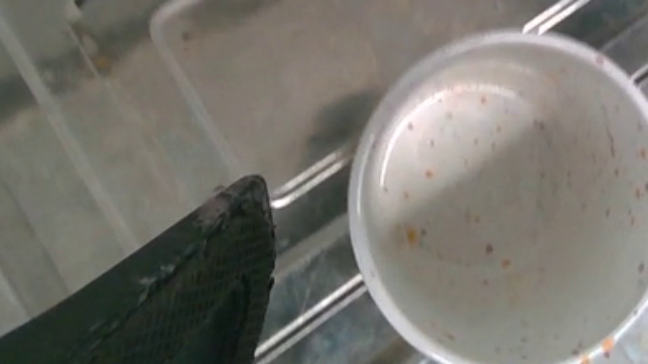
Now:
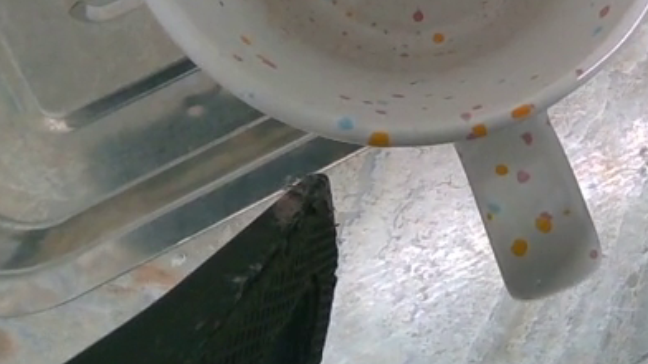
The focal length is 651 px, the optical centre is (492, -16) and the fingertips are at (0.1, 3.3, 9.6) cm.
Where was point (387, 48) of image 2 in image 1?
[472, 278]
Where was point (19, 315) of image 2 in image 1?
out of view
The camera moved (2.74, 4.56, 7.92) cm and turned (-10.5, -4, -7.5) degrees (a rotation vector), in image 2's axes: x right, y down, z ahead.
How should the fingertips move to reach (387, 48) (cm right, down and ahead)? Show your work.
In image 1: (472, 278)
Lens distortion: small
With the camera's turn undone = (472, 278) rotated by (10.5, 4, 7.5) degrees = (489, 142)
Shift in x = 489 − 387 = 102 px
Pixels from centre = 489 − 492 = -3 px
Depth = (focal length × move right − pixels from centre × move ahead) / shift = (651 × 2.74 − (-3) × 7.92) / 102 = (1783.74 − (-23.76)) / 102 = 1807.5 / 102 = 17.7 cm
Right of the camera = (x − centre x) × depth / focal length = (387 − 492) × 17.7 / 651 = -2.9 cm
Down from the camera = (y − centre y) × depth / focal length = (48 − (-16)) × 17.7 / 651 = 1.7 cm
Offset = (right, down, depth) − fingertips = (-2.9, 1.7, 17.7) − (0.1, 3.3, 9.6) = (-3.0, -1.6, 8.1) cm
Between the fingers? no
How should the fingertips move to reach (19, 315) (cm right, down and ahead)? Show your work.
In image 1: out of view, so can't triangulate
Depth by eye ≈ 17.1 cm
Right of the camera ≈ -12.6 cm
Down from the camera ≈ 8.8 cm
Offset = (right, down, depth) − fingertips = (-12.6, 8.8, 17.1) − (0.1, 3.3, 9.6) = (-12.7, 5.5, 7.5) cm
Between the fingers? no
